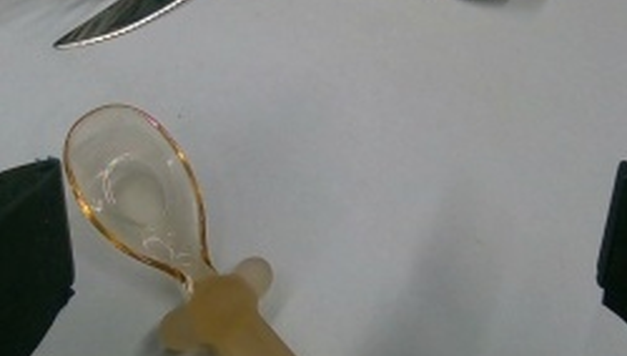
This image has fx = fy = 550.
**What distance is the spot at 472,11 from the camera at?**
201 millimetres

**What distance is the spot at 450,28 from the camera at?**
194 millimetres

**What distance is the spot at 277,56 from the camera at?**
172 millimetres

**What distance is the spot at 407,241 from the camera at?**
144 millimetres

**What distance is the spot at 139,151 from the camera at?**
144 millimetres

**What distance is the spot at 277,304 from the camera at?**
129 millimetres

